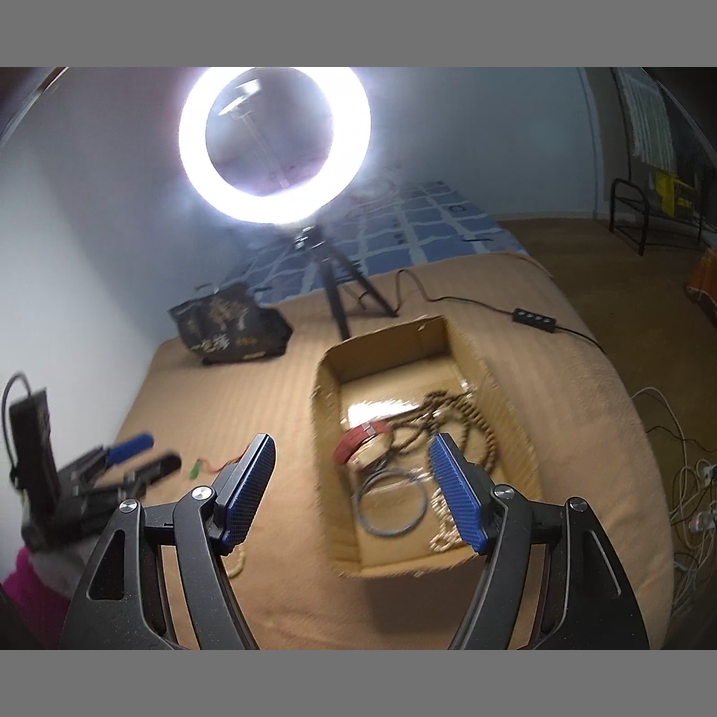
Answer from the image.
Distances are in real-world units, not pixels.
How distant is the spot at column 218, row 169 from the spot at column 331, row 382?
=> 0.331 metres
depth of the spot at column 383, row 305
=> 0.443 metres
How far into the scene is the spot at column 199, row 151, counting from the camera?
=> 0.243 metres
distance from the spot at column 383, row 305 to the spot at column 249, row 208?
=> 0.257 metres
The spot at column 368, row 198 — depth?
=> 0.954 metres
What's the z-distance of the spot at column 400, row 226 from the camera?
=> 0.785 metres
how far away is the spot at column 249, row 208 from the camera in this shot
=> 0.311 metres
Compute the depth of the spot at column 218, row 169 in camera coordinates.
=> 0.269 metres
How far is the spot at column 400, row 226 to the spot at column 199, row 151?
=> 0.665 metres
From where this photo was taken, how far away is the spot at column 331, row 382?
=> 0.346 metres
